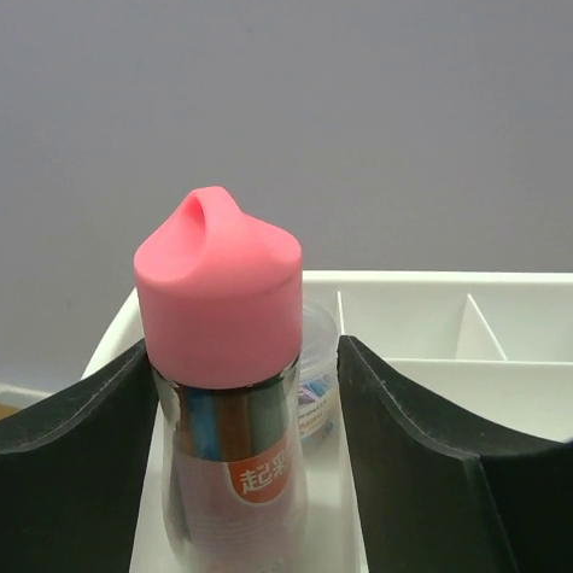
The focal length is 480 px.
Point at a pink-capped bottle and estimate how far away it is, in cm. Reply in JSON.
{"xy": [217, 270], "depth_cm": 10.1}
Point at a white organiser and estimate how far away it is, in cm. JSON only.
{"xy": [542, 352], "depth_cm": 21.3}
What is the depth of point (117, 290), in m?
0.468
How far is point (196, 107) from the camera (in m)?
0.360
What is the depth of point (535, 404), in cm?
18.1
